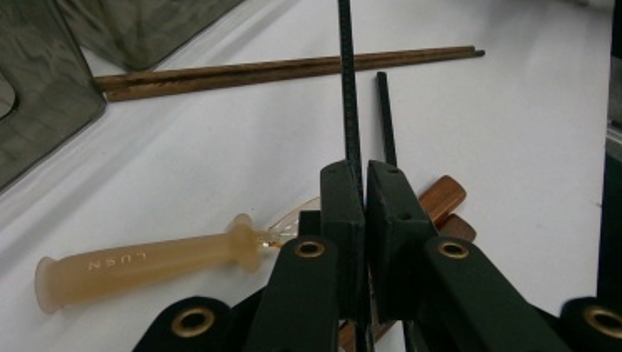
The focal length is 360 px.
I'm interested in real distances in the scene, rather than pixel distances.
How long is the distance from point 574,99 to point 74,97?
312 millimetres

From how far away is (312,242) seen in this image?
0.232ft

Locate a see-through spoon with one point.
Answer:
(130, 261)

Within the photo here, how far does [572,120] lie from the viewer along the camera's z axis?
238 mm

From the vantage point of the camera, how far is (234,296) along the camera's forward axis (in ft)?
0.51

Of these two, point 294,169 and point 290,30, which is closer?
point 294,169

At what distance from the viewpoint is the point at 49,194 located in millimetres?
171

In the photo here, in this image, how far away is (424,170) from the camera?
7.93 inches

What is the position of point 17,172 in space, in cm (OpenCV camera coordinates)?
(-13.3, -0.2, 17.0)

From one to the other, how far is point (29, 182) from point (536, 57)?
33.6cm

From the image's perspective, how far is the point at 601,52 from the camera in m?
0.28

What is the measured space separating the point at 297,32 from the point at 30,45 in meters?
0.16

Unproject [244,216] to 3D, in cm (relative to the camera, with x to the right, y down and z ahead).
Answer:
(-3.0, 1.8, 16.3)

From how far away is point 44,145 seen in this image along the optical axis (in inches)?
6.85

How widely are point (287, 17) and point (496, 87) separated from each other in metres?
0.16

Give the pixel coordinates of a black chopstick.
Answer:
(349, 85)

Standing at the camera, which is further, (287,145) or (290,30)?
(290,30)

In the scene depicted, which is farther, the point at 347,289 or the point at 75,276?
the point at 75,276

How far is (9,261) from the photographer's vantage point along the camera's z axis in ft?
0.50
